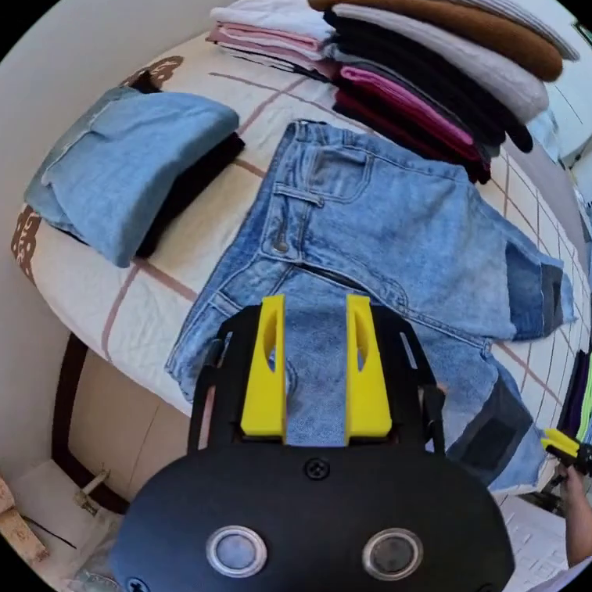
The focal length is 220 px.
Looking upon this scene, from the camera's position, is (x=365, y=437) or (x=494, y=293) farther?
(x=494, y=293)

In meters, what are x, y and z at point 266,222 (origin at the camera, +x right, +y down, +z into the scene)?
(-0.044, -0.106, 0.308)

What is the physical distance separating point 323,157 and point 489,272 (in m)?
0.413

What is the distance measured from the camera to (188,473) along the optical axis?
0.044 meters

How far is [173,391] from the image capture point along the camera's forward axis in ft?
0.976

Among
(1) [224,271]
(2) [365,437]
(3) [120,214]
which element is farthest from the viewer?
(1) [224,271]

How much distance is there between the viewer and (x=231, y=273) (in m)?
0.297

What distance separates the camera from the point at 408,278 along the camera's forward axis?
12.77 inches

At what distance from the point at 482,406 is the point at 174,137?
0.687m

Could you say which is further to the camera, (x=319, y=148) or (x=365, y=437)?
(x=319, y=148)

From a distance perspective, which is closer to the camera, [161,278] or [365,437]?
[365,437]

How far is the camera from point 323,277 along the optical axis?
304 mm

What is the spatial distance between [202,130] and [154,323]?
0.284 metres

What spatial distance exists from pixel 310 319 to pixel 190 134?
0.974 feet

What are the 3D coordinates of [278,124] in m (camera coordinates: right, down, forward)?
(-0.040, -0.344, 0.364)

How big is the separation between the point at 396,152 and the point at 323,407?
1.507ft

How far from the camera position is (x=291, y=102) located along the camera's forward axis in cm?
37.3

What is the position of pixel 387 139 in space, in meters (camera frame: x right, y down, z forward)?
(0.201, -0.353, 0.393)

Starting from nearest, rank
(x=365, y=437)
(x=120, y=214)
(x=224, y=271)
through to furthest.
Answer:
(x=365, y=437) → (x=120, y=214) → (x=224, y=271)

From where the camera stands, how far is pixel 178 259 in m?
0.305

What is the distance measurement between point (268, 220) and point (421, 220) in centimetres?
26.2

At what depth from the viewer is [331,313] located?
11.01 inches

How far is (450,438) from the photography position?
0.969ft
